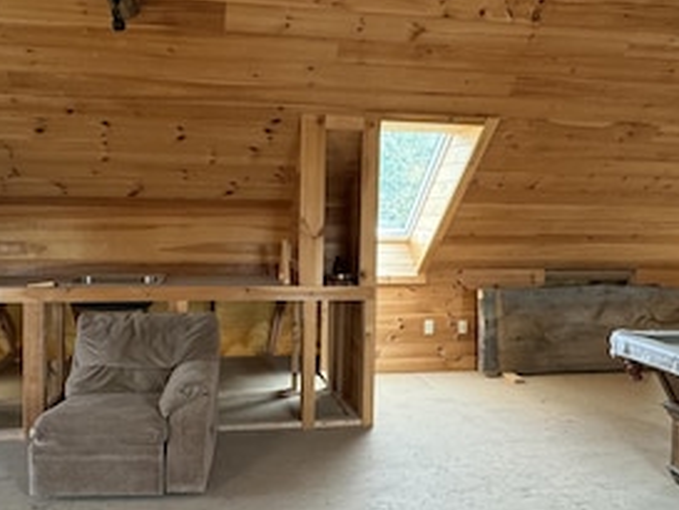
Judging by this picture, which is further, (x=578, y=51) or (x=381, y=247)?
(x=381, y=247)

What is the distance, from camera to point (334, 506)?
2.87 m

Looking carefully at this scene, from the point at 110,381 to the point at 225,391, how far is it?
1288 mm

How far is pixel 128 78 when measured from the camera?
3.30 meters

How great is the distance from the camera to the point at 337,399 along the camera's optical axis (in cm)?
441

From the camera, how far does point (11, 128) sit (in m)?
3.57

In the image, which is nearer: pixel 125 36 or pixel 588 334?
pixel 125 36

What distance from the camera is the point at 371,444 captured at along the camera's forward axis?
3.68 m

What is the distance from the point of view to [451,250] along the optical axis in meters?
5.04

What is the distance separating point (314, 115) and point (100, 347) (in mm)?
1832

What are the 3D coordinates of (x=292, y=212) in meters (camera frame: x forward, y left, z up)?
(4.45, 0.37, 0.32)

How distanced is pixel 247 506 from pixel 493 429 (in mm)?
1802

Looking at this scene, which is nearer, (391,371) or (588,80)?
(588,80)

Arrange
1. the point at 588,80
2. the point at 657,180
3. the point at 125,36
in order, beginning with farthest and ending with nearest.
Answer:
1. the point at 657,180
2. the point at 588,80
3. the point at 125,36

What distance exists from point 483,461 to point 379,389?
54.9 inches

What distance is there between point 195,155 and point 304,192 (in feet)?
2.71

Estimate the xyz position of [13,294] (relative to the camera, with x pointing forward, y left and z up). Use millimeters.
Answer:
(3411, 1887, -222)

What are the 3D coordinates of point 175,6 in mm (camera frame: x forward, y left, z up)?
(2921, 821, 1228)

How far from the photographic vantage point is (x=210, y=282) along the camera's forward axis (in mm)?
3901

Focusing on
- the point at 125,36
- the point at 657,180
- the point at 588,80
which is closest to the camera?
the point at 125,36

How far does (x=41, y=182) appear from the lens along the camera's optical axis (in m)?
4.06

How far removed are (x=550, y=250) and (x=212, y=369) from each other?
128 inches

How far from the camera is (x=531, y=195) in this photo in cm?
464
